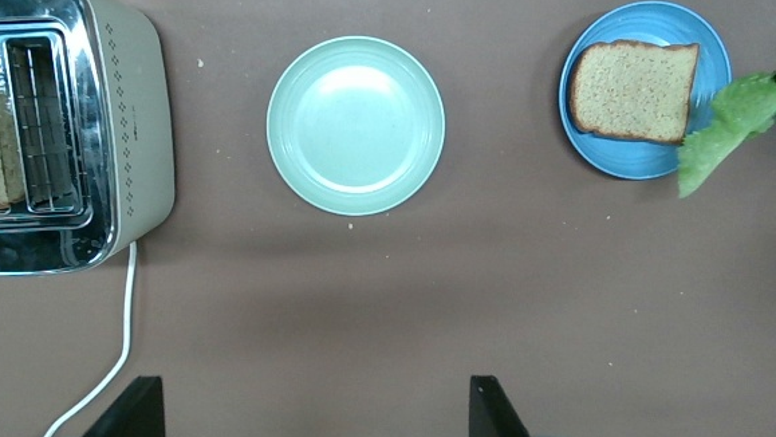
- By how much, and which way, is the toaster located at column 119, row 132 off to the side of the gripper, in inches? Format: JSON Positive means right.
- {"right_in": -7.4}
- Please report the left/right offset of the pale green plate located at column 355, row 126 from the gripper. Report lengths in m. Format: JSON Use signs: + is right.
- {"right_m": 0.014}
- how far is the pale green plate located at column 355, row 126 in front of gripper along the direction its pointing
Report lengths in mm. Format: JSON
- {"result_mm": 438}
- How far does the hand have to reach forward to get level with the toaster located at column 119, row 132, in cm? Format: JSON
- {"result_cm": 28.4}
